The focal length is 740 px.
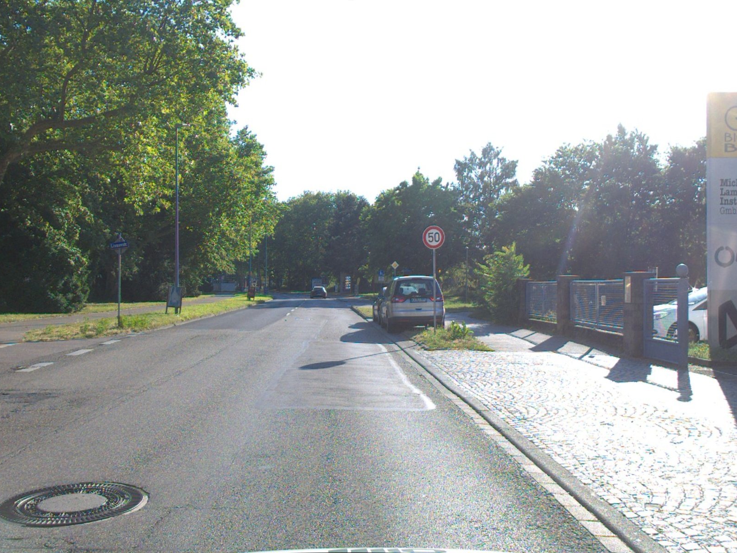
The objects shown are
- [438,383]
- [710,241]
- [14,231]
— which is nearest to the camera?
[438,383]

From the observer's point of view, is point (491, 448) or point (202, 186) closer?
point (491, 448)

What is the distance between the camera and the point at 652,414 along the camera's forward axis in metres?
8.30

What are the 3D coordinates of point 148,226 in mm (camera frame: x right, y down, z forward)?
(-17207, -3760, 57563)

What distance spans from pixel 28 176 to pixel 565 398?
34.5 metres

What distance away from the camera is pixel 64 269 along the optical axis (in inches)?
1401

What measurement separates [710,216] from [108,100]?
813 inches

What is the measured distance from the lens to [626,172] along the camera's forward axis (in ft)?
161

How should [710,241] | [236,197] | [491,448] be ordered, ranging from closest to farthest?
[491,448]
[710,241]
[236,197]

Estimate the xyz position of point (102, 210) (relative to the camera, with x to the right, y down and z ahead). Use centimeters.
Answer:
(-1571, -370, 4345)

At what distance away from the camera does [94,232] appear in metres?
41.7

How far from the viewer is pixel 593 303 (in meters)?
18.2

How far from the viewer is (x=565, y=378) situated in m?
11.5

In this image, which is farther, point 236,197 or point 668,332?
point 236,197

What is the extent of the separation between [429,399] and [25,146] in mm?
23668

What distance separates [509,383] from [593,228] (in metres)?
42.2

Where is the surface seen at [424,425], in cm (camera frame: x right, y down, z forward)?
(59, 151, 796)

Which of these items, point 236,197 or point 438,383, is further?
point 236,197

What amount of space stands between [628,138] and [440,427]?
157ft

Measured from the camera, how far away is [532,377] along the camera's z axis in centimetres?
1174

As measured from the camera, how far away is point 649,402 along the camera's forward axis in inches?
358

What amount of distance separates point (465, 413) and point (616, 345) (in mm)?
8799

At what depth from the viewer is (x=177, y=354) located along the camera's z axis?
1518 centimetres
